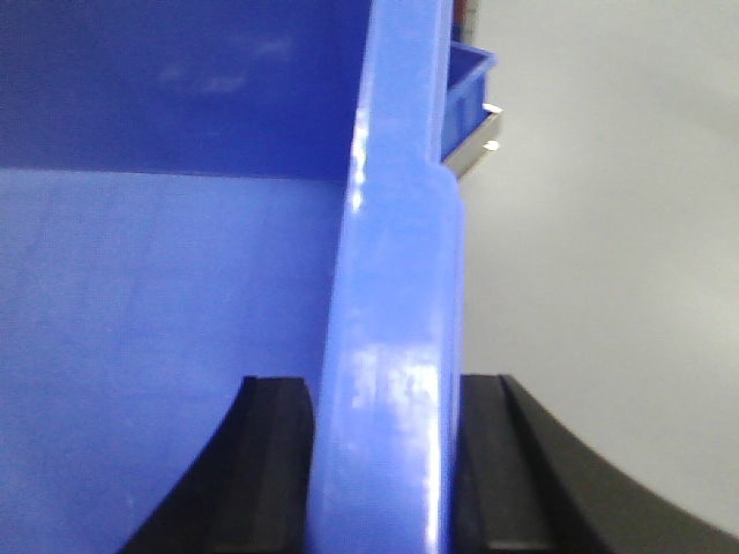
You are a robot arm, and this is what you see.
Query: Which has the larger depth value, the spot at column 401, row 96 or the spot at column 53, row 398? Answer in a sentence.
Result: Of the spot at column 401, row 96 and the spot at column 53, row 398, the one farther from the camera is the spot at column 53, row 398.
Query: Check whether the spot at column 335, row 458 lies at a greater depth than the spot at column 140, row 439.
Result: No.
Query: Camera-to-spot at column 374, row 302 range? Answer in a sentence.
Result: Measured from the camera, the spot at column 374, row 302 is 109 mm away.
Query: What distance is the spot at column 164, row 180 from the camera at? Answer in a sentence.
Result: The estimated depth of the spot at column 164, row 180 from the camera is 323 mm.
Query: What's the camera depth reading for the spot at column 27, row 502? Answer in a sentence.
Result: Measured from the camera, the spot at column 27, row 502 is 258 mm away.
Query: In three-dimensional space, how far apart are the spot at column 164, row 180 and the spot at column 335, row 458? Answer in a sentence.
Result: Going straight from the spot at column 164, row 180 to the spot at column 335, row 458 covers 267 mm.
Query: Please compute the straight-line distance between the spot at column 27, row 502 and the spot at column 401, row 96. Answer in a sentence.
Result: The spot at column 27, row 502 and the spot at column 401, row 96 sit about 251 mm from each other.
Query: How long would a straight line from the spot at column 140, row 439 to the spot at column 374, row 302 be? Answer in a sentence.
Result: The estimated distance from the spot at column 374, row 302 to the spot at column 140, row 439 is 203 mm.
